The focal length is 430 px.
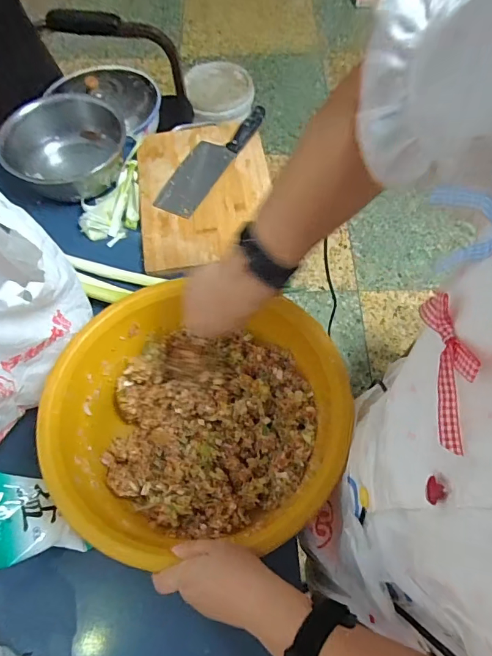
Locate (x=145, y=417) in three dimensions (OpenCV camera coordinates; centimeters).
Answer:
(-14.0, 12.8, 59.7)

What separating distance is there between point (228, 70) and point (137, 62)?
720mm

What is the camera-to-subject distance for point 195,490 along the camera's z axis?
20.58 inches

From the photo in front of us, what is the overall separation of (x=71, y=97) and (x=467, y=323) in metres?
0.85

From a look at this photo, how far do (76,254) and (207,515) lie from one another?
0.49 meters

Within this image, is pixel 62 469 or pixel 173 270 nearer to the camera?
pixel 62 469

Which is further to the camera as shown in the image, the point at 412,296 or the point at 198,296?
the point at 412,296

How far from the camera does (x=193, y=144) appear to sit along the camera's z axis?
873 mm

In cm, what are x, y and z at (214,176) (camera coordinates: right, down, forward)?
(-5.6, -26.8, 83.6)

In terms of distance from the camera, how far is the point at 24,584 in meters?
0.54

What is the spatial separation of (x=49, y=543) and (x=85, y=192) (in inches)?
23.27

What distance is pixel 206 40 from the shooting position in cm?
230.1

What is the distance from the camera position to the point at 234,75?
1.71m

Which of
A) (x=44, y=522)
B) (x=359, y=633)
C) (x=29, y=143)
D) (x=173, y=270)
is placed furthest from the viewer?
(x=29, y=143)

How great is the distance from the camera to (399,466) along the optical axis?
28.0cm

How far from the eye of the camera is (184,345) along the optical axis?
611mm

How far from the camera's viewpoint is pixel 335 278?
162.2cm

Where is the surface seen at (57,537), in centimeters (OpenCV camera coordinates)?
(-22.9, 25.7, 50.6)

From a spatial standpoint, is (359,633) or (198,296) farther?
(198,296)

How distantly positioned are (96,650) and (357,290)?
136.4 centimetres

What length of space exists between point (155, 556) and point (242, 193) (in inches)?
24.10

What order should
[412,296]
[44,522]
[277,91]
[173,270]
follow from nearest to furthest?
[44,522] < [173,270] < [412,296] < [277,91]

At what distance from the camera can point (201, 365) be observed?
59.0cm
